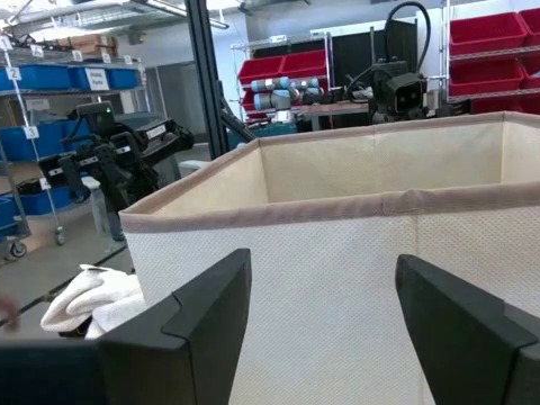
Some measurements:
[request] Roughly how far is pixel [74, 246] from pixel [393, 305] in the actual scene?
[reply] 146.0 inches
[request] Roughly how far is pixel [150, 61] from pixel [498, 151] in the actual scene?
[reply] 204.6 inches
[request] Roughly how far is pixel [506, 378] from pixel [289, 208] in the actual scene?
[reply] 4.8 inches
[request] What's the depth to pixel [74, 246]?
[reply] 133.2 inches
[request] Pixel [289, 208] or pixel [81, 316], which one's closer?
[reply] pixel [289, 208]
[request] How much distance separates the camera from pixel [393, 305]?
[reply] 6.8 inches
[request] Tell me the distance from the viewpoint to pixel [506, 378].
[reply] 2.3 inches
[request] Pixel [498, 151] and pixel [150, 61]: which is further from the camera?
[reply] pixel [150, 61]
